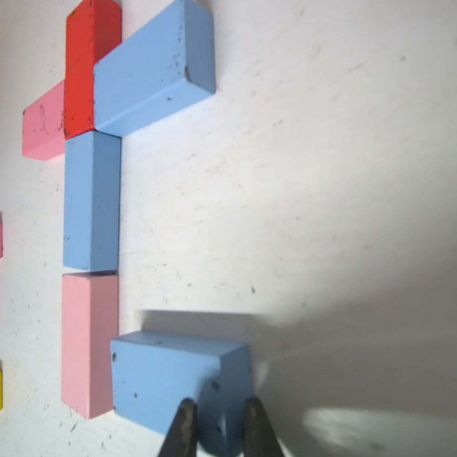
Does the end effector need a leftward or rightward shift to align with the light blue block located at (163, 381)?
left
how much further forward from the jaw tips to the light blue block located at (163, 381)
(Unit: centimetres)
1.3 cm
